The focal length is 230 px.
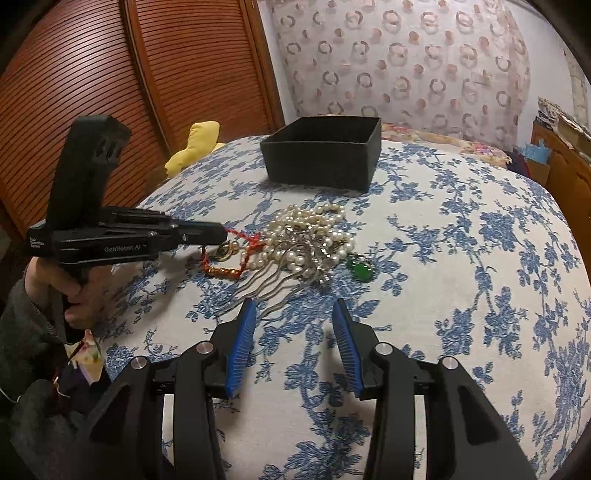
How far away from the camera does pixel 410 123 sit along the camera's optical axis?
1612 millimetres

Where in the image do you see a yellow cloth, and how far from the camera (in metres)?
(195, 144), 0.609 metres

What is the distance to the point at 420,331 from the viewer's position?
12.1 cm

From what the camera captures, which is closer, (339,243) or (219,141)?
(339,243)

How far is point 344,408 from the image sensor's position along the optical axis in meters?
0.100

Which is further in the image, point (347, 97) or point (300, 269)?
point (347, 97)

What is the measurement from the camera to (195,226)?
17.8 centimetres

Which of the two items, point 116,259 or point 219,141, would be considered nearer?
point 116,259

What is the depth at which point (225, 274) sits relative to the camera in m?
0.187

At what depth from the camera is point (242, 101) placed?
1.027m

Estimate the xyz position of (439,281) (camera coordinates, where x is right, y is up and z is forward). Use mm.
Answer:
(107, -24, 142)

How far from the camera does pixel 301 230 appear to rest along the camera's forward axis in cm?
18.6

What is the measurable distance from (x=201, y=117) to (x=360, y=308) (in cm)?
106.6

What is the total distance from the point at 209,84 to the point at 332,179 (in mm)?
1004

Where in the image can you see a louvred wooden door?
[110,74]

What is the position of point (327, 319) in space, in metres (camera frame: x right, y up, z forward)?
(0.021, -0.046, 0.142)

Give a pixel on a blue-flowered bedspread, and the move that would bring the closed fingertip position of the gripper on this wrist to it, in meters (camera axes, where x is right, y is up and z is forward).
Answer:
(461, 258), offset (0.136, 0.029, 0.020)

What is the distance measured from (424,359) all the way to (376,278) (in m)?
0.069

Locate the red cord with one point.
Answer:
[225,273]

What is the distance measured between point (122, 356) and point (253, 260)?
15.1cm

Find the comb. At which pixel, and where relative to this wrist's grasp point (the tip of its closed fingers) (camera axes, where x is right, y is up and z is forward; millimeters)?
[266,284], offset (-22, 10, 43)

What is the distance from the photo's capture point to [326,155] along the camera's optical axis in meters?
0.226
